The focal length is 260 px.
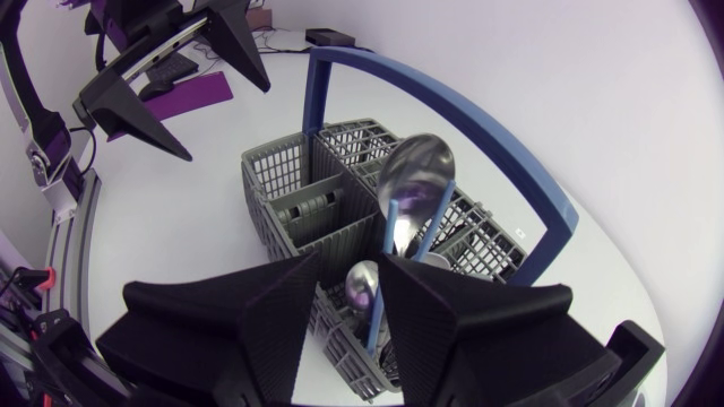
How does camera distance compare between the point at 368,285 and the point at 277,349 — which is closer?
the point at 277,349

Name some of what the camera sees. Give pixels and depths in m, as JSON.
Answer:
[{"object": "small spoon bowl", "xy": [362, 282], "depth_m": 0.140}, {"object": "large spoon", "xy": [413, 180], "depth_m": 0.125}, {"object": "blue cutlery handle", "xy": [376, 311], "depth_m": 0.133}]

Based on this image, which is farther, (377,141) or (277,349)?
(377,141)

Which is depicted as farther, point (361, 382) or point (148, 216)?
point (148, 216)

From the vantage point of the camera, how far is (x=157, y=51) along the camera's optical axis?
0.127 meters

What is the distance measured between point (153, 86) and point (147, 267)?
0.587 metres

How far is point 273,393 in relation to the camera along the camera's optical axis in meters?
0.049

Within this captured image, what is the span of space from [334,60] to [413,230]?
0.406ft

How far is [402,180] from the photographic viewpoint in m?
0.127

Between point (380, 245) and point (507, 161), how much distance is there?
5.30 inches

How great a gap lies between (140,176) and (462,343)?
487 mm

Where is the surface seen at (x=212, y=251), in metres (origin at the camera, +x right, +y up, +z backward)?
(-0.166, -0.073, -0.268)

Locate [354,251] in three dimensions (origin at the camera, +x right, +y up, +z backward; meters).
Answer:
(0.002, -0.051, -0.210)

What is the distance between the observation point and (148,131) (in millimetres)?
116

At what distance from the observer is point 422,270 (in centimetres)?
7.4

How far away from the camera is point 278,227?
0.538 feet

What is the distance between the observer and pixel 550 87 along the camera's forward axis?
424mm

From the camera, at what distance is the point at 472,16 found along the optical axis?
1.697 ft
